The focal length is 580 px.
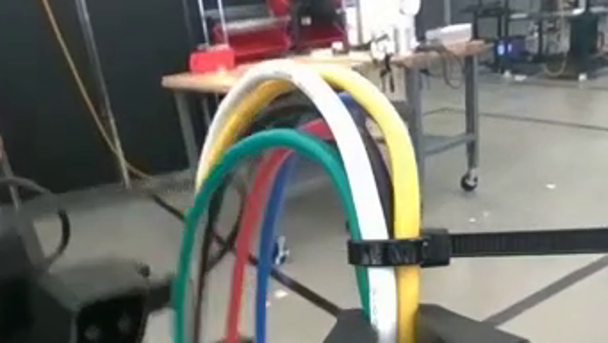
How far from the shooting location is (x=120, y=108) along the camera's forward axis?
4.756m

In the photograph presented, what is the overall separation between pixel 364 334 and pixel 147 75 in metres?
4.989

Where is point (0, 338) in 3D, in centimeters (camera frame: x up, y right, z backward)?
(-9.2, -16.6, -31.3)

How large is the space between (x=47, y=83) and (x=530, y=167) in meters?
3.624

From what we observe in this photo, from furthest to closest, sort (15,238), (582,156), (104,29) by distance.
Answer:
(104,29) → (582,156) → (15,238)

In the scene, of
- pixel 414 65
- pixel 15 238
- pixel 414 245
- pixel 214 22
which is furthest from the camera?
pixel 214 22

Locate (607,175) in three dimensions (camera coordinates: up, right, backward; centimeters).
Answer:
(-3.2, 205.6, -382.9)

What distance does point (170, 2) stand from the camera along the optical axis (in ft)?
16.134

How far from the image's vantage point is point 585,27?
6109 mm

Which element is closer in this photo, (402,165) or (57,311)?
(402,165)

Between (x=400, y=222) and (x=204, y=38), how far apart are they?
5.205m

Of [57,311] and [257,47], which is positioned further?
[257,47]

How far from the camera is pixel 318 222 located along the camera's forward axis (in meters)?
3.753

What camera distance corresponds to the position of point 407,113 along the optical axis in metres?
3.581

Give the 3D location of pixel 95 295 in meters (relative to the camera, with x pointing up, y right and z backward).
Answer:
(-0.062, -0.103, -0.284)

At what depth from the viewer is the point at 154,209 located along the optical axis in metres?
4.399

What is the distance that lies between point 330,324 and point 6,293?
2.371 m

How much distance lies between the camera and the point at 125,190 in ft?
16.031

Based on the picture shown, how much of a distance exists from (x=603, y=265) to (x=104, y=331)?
2.916 m

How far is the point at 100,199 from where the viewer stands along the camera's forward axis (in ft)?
15.589

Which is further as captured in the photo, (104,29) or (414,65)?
(104,29)

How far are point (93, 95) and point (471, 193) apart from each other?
2.968m

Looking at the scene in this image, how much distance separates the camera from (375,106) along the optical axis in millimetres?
107
